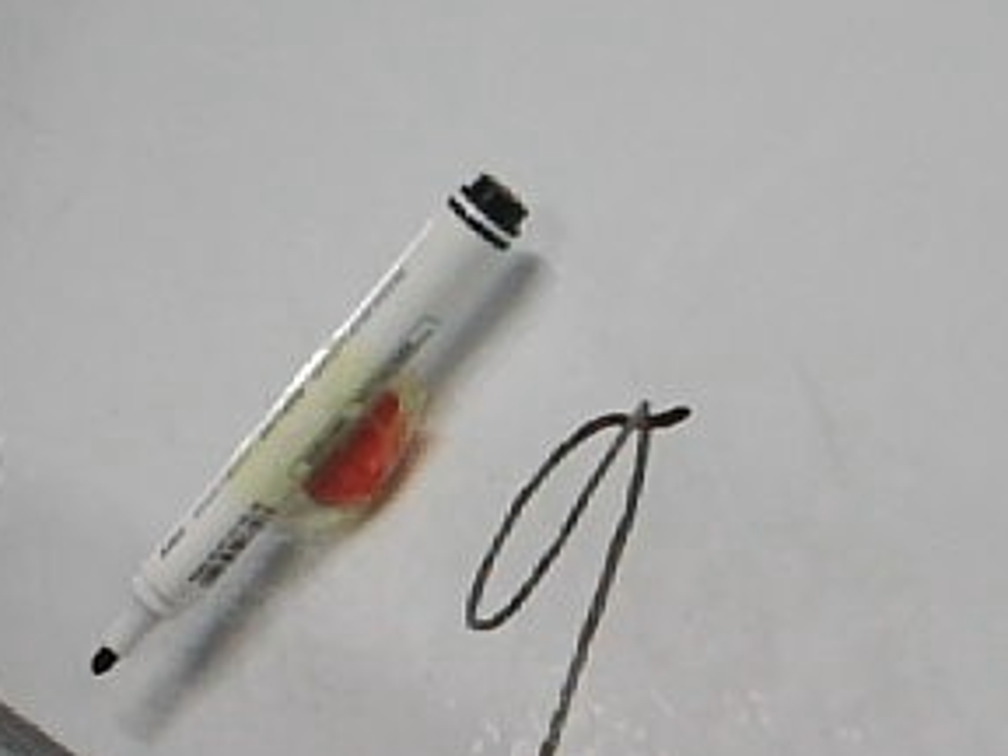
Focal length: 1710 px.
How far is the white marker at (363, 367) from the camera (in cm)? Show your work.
Real span ≈ 13.9 cm
Edges: (98, 675), (512, 195)
Apparent span = √((512 - 98)² + (675 - 195)²) = 634 px
Depth = focal length × real span / apparent span = 1710 × 13.9 / 634 = 37.5 cm
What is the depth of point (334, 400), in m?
0.350
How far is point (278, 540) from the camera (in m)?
0.382
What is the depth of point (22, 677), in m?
0.433
